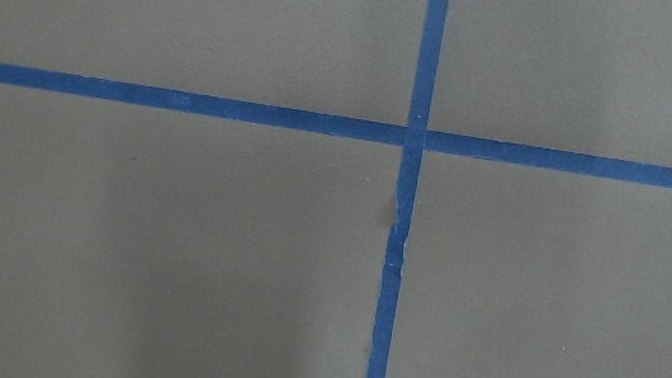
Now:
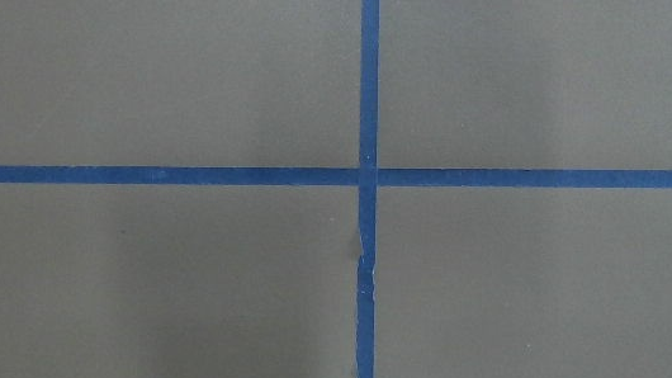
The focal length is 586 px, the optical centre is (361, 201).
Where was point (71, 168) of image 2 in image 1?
[84, 78]
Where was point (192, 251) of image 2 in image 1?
[207, 192]
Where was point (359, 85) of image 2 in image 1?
[421, 33]
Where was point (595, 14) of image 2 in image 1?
out of view
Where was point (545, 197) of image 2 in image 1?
[608, 190]
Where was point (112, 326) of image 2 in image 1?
[108, 261]
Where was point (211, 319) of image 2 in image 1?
[218, 269]
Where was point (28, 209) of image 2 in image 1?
[30, 118]
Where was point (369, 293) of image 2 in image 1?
[397, 267]
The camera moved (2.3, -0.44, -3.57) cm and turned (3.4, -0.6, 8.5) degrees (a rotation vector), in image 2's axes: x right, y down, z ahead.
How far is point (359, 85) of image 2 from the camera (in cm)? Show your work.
Match in image 1: (421, 33)
Lens distortion: small
Without the rotation = (421, 33) rotated by (-3.4, 0.6, -8.5) degrees = (404, 62)
Shift in x = 404 − 359 = 45 px
Pixels from centre = 404 − 361 = 43 px
Depth = (focal length × move right − pixels from centre × move ahead) / shift = (586 × 2.3 − 43 × (-3.57)) / 45 = (1347.8 − (-153.51)) / 45 = 1501.31 / 45 = 33.4 cm
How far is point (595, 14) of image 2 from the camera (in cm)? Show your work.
Match in image 1: out of view, so can't triangulate
Depth ≈ 33.6 cm
